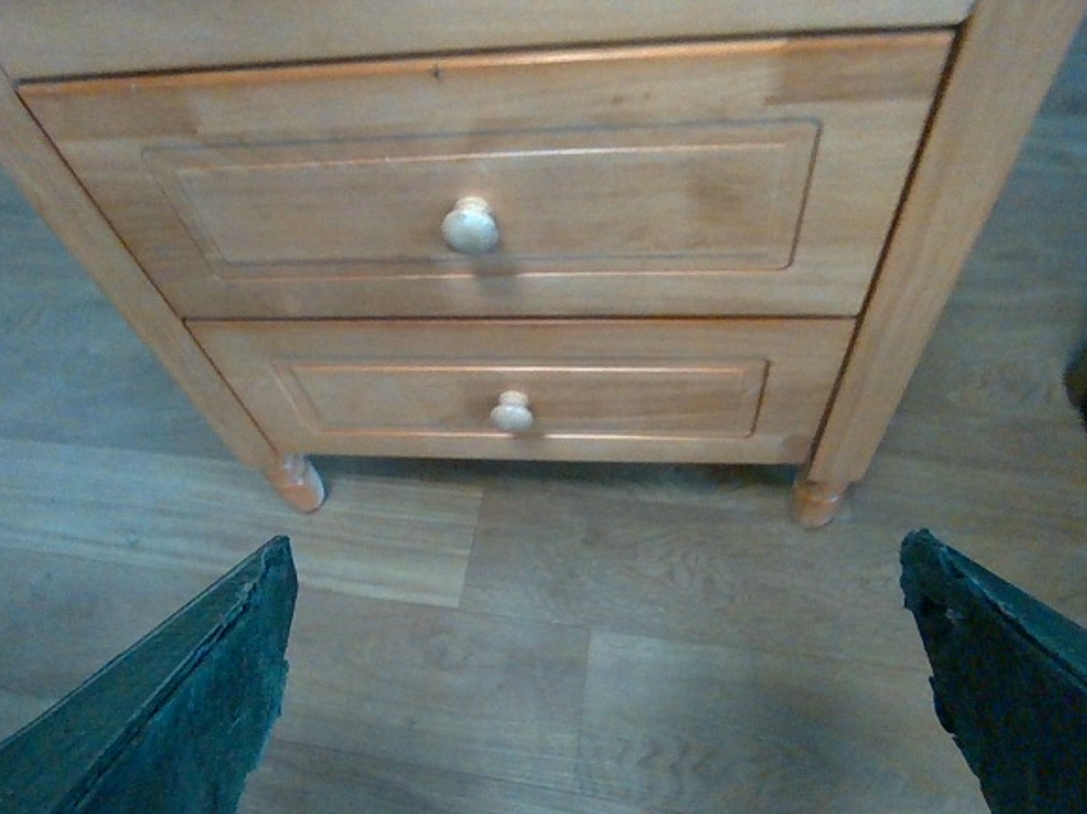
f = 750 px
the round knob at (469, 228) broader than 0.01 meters yes
